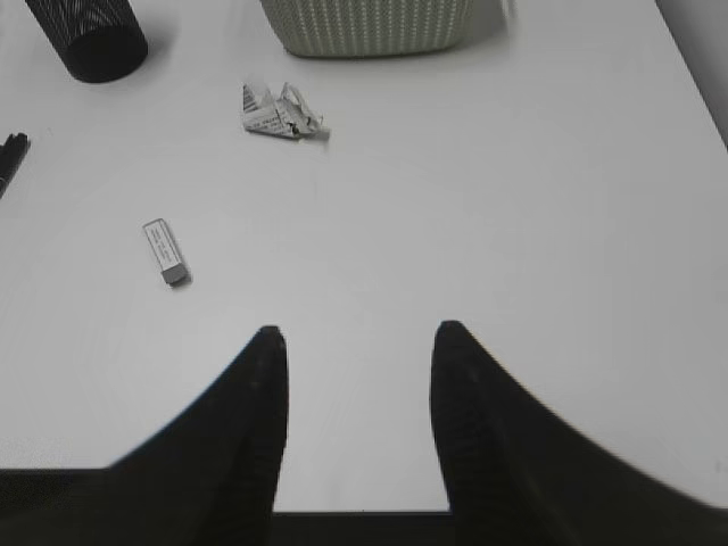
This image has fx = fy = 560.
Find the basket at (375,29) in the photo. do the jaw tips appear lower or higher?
lower
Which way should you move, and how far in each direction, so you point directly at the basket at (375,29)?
right 2.0 centimeters, up 5.0 centimeters
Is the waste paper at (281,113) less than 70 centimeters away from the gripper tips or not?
yes
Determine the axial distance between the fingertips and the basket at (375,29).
39.2 centimeters
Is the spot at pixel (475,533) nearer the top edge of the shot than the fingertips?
no
